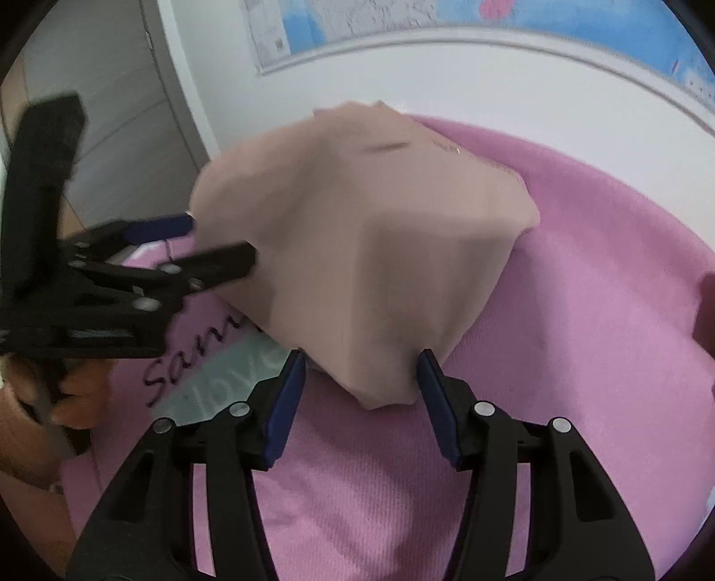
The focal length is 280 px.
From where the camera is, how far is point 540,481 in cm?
5.2

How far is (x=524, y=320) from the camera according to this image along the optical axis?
138 mm

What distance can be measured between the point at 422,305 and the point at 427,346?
0.064ft

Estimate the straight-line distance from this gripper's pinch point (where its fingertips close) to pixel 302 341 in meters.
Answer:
0.03

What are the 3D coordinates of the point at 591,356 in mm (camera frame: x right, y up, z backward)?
(131, -36, -111)

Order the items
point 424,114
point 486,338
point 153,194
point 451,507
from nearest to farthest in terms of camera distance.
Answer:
point 451,507 < point 486,338 < point 424,114 < point 153,194

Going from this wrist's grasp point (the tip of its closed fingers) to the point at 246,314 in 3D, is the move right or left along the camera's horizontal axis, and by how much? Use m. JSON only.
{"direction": "left", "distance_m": 0.072}

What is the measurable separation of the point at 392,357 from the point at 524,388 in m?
0.07

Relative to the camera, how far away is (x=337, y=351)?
12.3 cm

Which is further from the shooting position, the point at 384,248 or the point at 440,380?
the point at 384,248

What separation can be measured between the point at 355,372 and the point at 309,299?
44mm

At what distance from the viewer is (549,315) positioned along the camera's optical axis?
0.14m

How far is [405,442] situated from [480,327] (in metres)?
0.07

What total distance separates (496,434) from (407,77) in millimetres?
324

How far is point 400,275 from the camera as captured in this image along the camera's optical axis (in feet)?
0.41

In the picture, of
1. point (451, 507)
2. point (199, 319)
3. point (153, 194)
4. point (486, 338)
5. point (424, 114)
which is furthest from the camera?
point (153, 194)

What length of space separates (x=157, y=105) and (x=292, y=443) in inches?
54.73

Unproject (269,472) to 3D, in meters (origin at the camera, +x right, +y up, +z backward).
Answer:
(-0.044, -0.088, -0.110)

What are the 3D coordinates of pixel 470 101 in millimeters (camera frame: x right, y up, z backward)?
(107, 183, -201)

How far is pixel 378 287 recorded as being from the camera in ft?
0.41

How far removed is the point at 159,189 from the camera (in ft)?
3.32

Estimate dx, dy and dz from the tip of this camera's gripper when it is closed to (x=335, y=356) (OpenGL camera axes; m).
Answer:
(-0.012, 0.008, 0.006)

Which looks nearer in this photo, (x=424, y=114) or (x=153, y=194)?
(x=424, y=114)

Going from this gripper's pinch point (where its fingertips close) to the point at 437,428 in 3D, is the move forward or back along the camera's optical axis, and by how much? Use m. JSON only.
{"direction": "back", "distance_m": 0.045}

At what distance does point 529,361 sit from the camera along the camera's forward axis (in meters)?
0.12

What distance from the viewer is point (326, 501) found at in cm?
9.8
